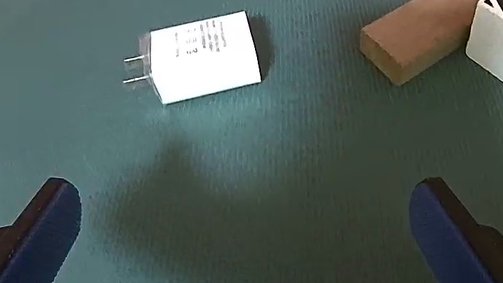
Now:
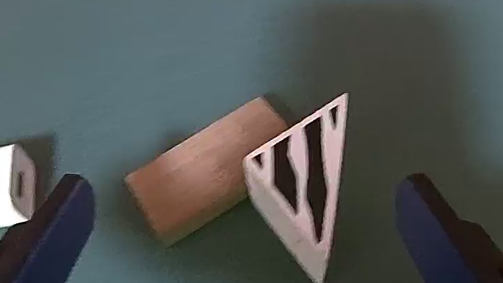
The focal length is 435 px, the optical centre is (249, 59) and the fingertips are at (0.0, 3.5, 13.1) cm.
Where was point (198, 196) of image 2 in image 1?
[428, 40]
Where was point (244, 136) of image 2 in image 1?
[450, 2]
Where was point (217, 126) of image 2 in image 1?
out of view
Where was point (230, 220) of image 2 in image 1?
[445, 66]
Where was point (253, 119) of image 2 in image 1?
out of view
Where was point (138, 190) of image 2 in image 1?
[377, 37]
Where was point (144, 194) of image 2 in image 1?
[382, 40]
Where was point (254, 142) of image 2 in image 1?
[460, 4]
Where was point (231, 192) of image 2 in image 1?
[450, 38]
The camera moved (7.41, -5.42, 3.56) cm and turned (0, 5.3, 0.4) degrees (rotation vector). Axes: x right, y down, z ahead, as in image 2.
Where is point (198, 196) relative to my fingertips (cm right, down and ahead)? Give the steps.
Same point in image 1: (428, 40)
Lens distortion: large, but it has little effect on this depth
Without the rotation = (428, 40) rotated by (0, -5.3, -0.4) degrees = (382, 40)
Parallax in x = 382 − 198 = 184 px
Pixels from centre = 382 − 249 = 133 px
Depth = (focal length × move right − pixels from centre × move ahead) / parallax = (435 × 7.41 − 133 × 3.56) / 184 = (3223.35 − 473.48) / 184 = 2749.87 / 184 = 14.9 cm
Right of the camera ≈ -1.8 cm
Down from the camera ≈ 4.9 cm
From the fingertips = (right, down, depth) − fingertips = (-1.8, 4.9, 14.9) − (0.0, 3.5, 13.1) = (-1.8, 1.4, 1.8) cm
Between the fingers? no
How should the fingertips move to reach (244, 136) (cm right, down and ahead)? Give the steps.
Same point in image 1: (450, 2)
Lens distortion: too large to triangulate
Depth by eye ≈ 15.3 cm
Right of the camera = (x − centre x) × depth / focal length = (244 − 249) × 15.3 / 435 = -0.2 cm
Down from the camera = (y − centre y) × depth / focal length = (136 − 59) × 15.3 / 435 = 2.7 cm
From the fingertips = (right, down, depth) − fingertips = (-0.2, 2.7, 15.3) − (0.0, 3.5, 13.1) = (-0.2, -0.8, 2.2) cm
Between the fingers? no
